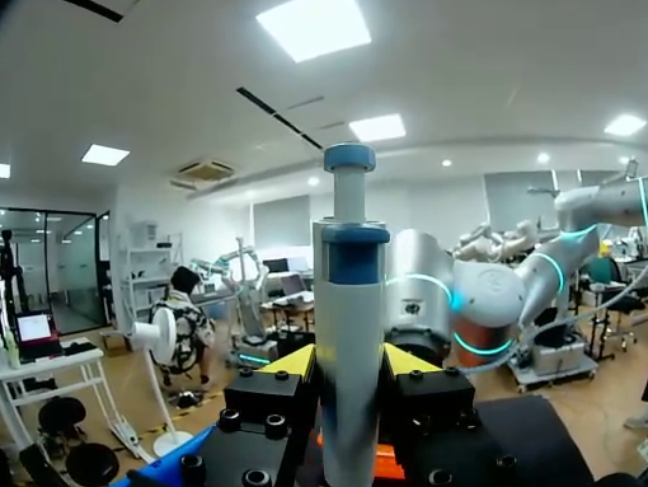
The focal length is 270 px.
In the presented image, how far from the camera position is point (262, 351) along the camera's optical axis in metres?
2.487

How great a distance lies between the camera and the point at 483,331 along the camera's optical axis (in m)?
0.288

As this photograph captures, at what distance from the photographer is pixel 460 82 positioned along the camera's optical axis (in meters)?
1.904

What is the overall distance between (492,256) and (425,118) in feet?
6.476

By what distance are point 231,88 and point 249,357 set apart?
101.52 inches

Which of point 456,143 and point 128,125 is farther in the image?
point 456,143

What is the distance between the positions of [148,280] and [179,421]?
9.405 feet

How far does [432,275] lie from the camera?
31.4 centimetres

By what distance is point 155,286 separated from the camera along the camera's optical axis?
3908 mm

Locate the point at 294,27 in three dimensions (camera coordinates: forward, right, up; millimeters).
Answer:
(1265, -218, 1331)

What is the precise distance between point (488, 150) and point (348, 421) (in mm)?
4240

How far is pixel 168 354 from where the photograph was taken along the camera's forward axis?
1237 mm

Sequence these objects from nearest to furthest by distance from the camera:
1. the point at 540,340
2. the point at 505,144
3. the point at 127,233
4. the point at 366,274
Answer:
the point at 366,274 < the point at 540,340 < the point at 505,144 < the point at 127,233

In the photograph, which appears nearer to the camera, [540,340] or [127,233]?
[540,340]

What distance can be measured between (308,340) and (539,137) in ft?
13.400

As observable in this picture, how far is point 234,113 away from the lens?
2.379 m

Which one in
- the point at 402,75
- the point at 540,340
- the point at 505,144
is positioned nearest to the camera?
the point at 540,340

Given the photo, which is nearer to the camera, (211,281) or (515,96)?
(515,96)

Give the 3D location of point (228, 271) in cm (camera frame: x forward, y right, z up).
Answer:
(274.3, -102.5, -29.4)

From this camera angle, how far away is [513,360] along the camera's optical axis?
1774mm

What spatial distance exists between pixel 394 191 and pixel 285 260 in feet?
9.129

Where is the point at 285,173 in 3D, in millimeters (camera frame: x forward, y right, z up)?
(4225, -633, 1122)

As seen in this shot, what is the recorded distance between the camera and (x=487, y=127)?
2.793m
